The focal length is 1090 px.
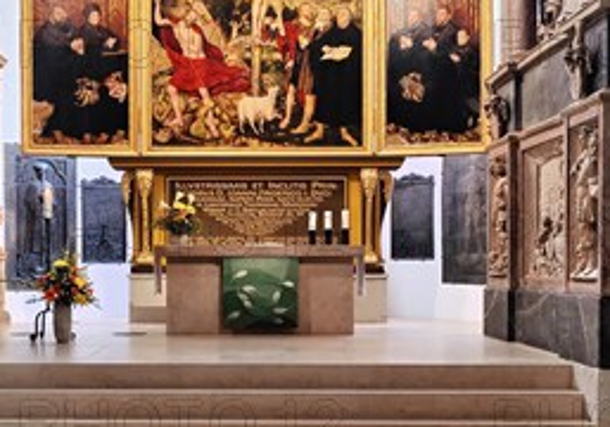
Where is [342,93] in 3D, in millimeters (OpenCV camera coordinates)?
(552, -1758, 15976)

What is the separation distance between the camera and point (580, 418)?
9544 mm

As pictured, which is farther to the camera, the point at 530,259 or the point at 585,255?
the point at 530,259

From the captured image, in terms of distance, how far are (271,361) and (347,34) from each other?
7123mm

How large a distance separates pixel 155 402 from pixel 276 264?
431 cm

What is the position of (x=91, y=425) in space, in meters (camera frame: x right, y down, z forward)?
(-1.78, 1.76, 9.19)

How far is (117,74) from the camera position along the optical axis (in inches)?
612

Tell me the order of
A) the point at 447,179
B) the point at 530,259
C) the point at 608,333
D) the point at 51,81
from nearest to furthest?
the point at 608,333, the point at 530,259, the point at 51,81, the point at 447,179

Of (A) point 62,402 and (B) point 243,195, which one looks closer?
(A) point 62,402

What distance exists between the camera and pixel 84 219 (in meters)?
20.1

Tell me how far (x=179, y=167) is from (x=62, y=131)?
5.78ft

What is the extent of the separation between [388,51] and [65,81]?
4664mm

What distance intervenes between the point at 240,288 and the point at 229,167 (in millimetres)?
2955

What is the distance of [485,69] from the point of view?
1525cm

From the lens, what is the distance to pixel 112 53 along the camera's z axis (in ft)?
50.9

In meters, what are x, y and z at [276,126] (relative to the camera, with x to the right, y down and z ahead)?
(-0.42, -1.27, 15.98)

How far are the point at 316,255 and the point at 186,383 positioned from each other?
4061 mm

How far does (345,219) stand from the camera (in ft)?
51.7

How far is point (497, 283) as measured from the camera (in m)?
13.0

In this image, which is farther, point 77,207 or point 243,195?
point 77,207

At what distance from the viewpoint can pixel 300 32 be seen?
16.0 m

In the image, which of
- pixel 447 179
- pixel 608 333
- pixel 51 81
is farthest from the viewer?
pixel 447 179

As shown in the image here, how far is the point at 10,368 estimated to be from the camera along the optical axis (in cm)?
985
